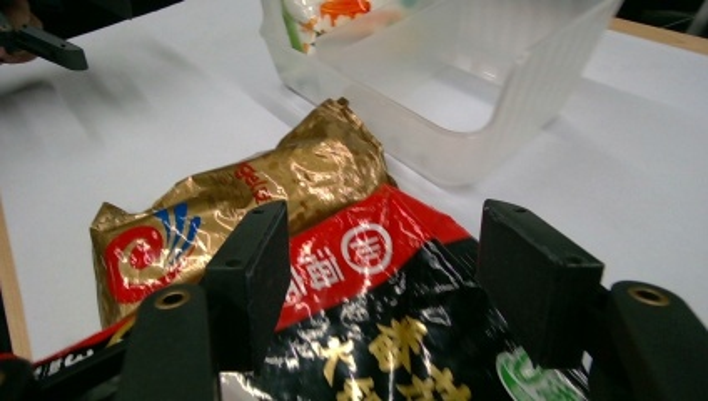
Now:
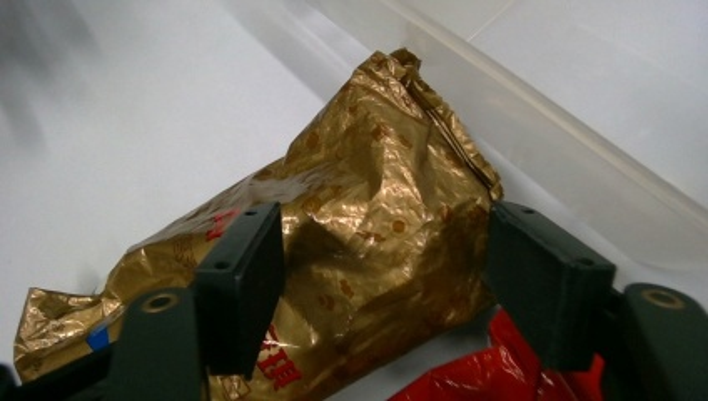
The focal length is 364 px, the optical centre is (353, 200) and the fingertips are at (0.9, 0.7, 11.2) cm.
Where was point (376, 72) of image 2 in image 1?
[329, 104]
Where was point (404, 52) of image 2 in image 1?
[343, 98]
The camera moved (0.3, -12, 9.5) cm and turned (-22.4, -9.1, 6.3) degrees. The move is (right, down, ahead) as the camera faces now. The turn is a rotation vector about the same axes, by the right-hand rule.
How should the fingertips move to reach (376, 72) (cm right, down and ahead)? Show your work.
In image 1: (329, 104)
Lens distortion: small
With the camera's turn undone = (329, 104) rotated by (22.4, 9.1, -6.3) degrees = (367, -75)
Parallax in y = -75 − 72 = -147 px
Pixels from centre = -75 − 200 = -275 px
Depth = (focal length × move down − pixels from centre × move ahead) / parallax = (364 × (-12) − (-275) × 9.5) / (-147) = (-4368 − (-2612.5)) / (-147) = -1755.5 / (-147) = 11.9 cm
Right of the camera = (x − centre x) × depth / focal length = (376 − 353) × 11.9 / 364 = 0.8 cm
Down from the camera = (y − centre y) × depth / focal length = (72 − 200) × 11.9 / 364 = -4.2 cm
Offset = (right, down, depth) − fingertips = (0.8, -4.2, 11.9) − (0.9, 0.7, 11.2) = (-0.1, -4.9, 0.7) cm
Is that point where the fingertips would close? no
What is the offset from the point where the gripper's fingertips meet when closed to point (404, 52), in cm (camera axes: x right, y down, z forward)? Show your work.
In image 1: (343, 98)
Lens distortion: small
With the camera's turn undone = (343, 98) rotated by (22.4, 9.1, -6.3) degrees = (383, -88)
Parallax in y = -88 − 52 = -140 px
Pixels from centre = -88 − 200 = -288 px
Depth = (focal length × move down − pixels from centre × move ahead) / parallax = (364 × (-12) − (-288) × 9.5) / (-140) = (-4368 − (-2736)) / (-140) = -1632 / (-140) = 11.7 cm
Right of the camera = (x − centre x) × depth / focal length = (404 − 353) × 11.7 / 364 = 1.6 cm
Down from the camera = (y − centre y) × depth / focal length = (52 − 200) × 11.7 / 364 = -4.8 cm
Offset = (right, down, depth) − fingertips = (1.6, -4.8, 11.7) − (0.9, 0.7, 11.2) = (0.7, -5.5, 0.5) cm
Is that point where the fingertips would close? no
